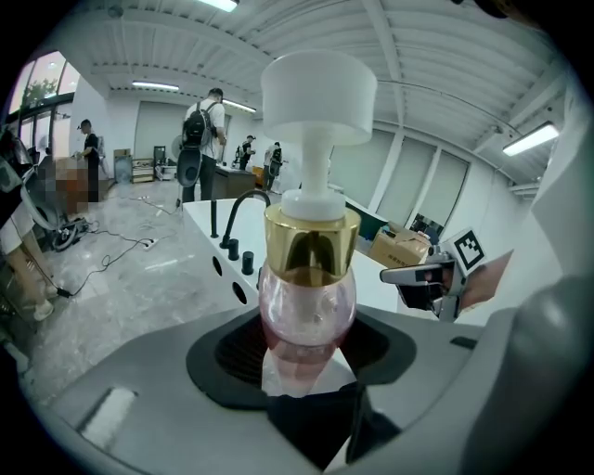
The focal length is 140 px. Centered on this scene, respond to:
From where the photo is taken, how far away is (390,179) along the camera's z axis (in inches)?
111.09

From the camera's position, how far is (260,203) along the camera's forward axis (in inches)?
53.35

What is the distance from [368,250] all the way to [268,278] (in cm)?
274.1

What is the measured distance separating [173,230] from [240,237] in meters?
1.429

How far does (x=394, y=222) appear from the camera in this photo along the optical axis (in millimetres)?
2993

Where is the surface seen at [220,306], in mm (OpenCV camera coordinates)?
(-550, 506, 860)

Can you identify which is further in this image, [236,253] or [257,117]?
[257,117]

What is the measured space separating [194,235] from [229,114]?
19.495 ft

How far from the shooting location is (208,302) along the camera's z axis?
86.9 centimetres

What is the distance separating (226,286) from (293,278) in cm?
70.3

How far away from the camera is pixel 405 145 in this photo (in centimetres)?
240.4

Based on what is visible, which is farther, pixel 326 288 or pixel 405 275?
pixel 405 275

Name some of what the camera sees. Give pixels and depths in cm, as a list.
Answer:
- bottle [307, 301]: 6.8 cm

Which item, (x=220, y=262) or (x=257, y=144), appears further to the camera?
(x=257, y=144)

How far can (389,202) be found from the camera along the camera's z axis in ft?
9.774

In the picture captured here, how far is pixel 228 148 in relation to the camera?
4819 mm

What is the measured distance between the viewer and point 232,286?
0.577 meters

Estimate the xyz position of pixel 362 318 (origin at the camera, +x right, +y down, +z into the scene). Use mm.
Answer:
(40, 51, 74)
